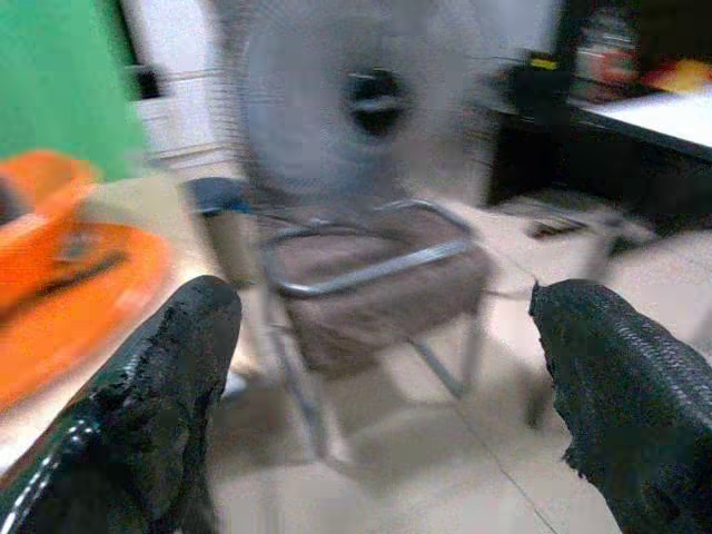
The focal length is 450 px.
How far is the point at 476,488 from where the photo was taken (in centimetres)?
83.4

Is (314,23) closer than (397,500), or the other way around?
(314,23)

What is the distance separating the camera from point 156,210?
1.309 ft

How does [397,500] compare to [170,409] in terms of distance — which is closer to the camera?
[170,409]

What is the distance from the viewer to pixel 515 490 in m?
0.829

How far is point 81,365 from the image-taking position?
23.3 cm

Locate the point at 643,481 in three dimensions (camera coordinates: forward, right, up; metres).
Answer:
(0.065, 0.041, -0.032)

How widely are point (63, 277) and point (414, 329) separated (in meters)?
0.581

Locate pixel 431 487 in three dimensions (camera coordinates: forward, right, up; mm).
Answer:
(838, 139, -419)

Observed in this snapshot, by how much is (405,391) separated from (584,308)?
971 millimetres

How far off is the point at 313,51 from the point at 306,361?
0.466 metres

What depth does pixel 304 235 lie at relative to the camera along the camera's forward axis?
867mm

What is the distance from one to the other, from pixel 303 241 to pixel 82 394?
796 millimetres

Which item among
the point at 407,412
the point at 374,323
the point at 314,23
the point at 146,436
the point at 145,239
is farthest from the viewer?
the point at 407,412

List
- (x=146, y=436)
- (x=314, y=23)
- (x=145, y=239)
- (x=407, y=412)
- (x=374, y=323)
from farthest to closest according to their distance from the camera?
(x=407, y=412)
(x=374, y=323)
(x=314, y=23)
(x=145, y=239)
(x=146, y=436)

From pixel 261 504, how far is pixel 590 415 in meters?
0.892

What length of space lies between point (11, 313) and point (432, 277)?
23.57 inches

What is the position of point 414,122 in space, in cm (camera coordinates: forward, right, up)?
(65.4, 8.4, 20.3)

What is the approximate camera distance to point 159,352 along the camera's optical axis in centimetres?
6.7

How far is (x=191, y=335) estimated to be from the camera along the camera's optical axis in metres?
0.075

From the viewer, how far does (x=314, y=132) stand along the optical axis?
63.3 cm

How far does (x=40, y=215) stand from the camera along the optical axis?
249 millimetres
